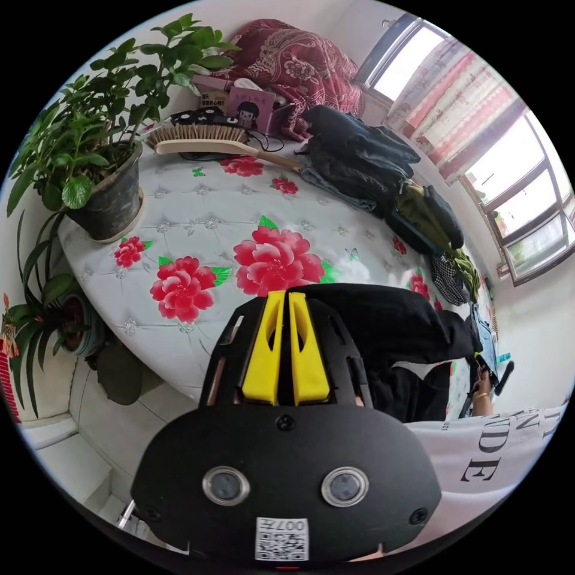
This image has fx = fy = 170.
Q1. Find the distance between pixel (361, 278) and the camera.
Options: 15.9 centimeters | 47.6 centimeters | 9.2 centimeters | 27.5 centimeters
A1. 47.6 centimeters

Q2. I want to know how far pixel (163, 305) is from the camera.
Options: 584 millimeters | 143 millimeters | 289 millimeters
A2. 289 millimeters

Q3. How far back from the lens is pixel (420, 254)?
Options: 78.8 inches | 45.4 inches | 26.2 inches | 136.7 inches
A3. 26.2 inches

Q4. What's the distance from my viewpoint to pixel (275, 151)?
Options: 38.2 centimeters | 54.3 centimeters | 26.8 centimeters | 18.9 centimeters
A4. 54.3 centimeters

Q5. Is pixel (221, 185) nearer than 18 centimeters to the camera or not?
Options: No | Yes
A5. No

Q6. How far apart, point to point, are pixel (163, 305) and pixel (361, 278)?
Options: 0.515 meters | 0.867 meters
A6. 0.515 meters

